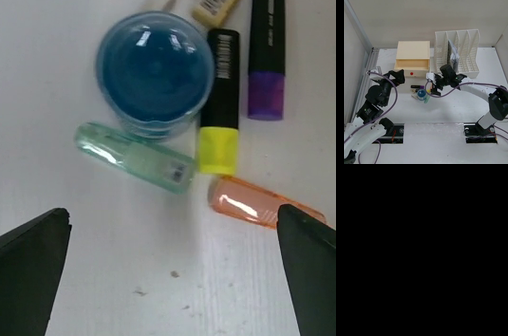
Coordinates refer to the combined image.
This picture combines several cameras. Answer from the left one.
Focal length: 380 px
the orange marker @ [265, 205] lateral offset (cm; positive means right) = 6.1
